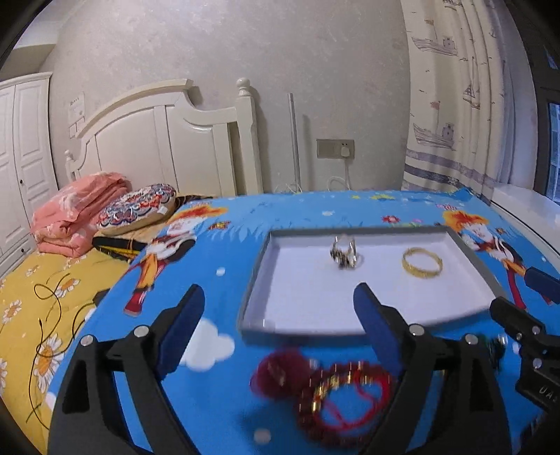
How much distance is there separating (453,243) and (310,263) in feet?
0.759

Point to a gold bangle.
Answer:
(422, 263)

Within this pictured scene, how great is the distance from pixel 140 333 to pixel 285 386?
0.113 meters

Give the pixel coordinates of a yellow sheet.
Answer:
(32, 305)

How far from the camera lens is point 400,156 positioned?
35.05 inches

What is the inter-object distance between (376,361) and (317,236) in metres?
0.190

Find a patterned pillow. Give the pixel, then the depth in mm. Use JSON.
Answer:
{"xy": [137, 207], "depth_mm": 655}

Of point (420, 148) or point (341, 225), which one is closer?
point (341, 225)

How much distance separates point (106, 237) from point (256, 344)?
788 mm

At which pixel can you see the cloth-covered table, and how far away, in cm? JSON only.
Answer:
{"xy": [245, 403], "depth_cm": 12.8}

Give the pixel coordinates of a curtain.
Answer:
(455, 105)

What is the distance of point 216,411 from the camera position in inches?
4.73

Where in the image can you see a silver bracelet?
[345, 254]

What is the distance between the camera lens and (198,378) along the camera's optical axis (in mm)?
147

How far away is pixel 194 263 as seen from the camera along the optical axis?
12.09 inches

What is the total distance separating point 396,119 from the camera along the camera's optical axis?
0.812 metres

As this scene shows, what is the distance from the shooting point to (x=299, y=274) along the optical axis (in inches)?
10.44

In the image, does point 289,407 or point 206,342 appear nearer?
point 289,407

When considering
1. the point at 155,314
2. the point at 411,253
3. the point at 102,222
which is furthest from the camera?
the point at 102,222

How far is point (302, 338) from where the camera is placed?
161mm

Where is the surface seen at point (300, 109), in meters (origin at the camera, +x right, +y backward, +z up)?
(0.092, -0.850, 0.539)

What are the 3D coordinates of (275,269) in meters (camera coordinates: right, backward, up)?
(-0.004, -0.276, -0.051)

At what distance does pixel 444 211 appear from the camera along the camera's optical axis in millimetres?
388
